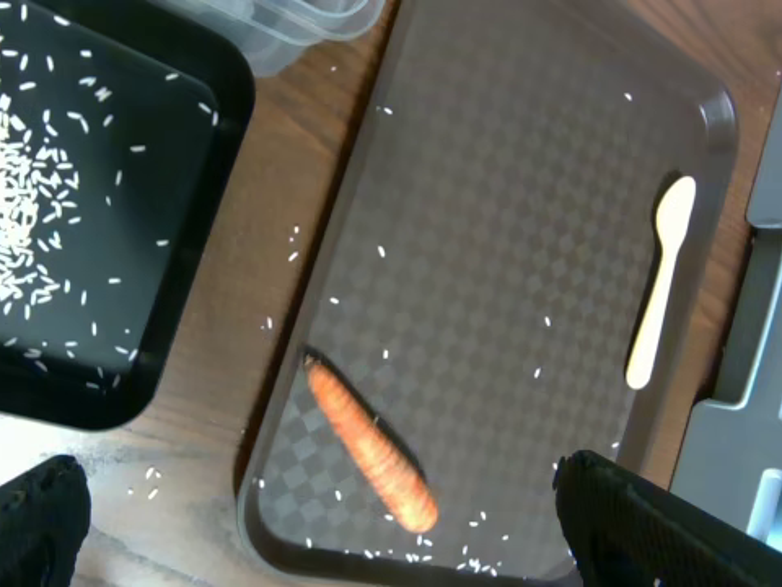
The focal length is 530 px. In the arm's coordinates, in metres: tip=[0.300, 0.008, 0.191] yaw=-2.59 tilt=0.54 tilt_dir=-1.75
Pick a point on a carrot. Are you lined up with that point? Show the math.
Carrot: pixel (391, 475)
Spot straight below the gripper: (176, 335)
Offset right in the picture ≈ 0.127 m
Offset up in the picture ≈ -0.091 m
Picture right, in the arm's axes = (cos(yaw), sin(yaw)) = (cos(-2.59), sin(-2.59)) = (-0.852, -0.524)
Picture up, in the arm's axes = (-sin(yaw), cos(yaw)) = (0.524, -0.852)
Move = offset right × picture right + offset up × picture up = 0.127 × (-0.852, -0.524) + (-0.091) × (0.524, -0.852) = (-0.156, 0.011) m
Goal = tip + move = (0.300, 0.008) + (-0.156, 0.011) = (0.144, 0.019) m
Length of the move = √((-0.156)² + 0.011²) = 0.156 m
Lined up (within 0.02 m)? 0.156 ≥ 0.02, so no
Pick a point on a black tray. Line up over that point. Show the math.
Black tray: pixel (515, 162)
Spot straight below the gripper: (176, 335)
Offset right in the picture ≈ 0.215 m
Offset up in the picture ≈ 0.106 m
Picture right, in the arm's axes = (cos(yaw), sin(yaw)) = (cos(-2.59), sin(-2.59)) = (-0.852, -0.524)
Picture up, in the arm's axes = (-sin(yaw), cos(yaw)) = (0.524, -0.852)
Move = offset right × picture right + offset up × picture up = 0.215 × (-0.852, -0.524) + 0.106 × (0.524, -0.852) = (-0.128, -0.203) m
Goal = tip + move = (0.300, 0.008) + (-0.128, -0.203) = (0.172, -0.195) m
Length of the move = √((-0.128)² + (-0.203)²) = 0.240 m
Lined up to begin with (within 0.02 m)? 0.240 ≥ 0.02, so no
